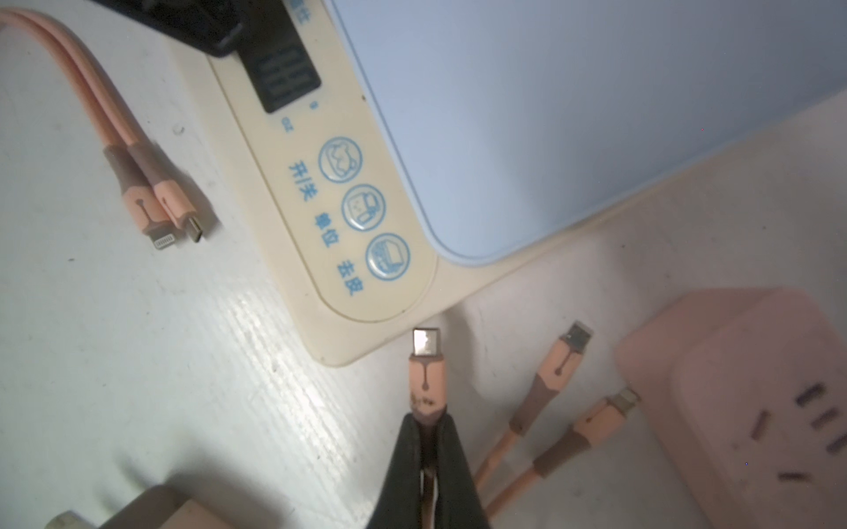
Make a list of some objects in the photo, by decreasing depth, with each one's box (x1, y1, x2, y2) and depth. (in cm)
1. brown plastic object: [532, 429, 592, 478]; 9.8 cm
2. digital kitchen scale: [172, 0, 847, 365]; 8.8 cm

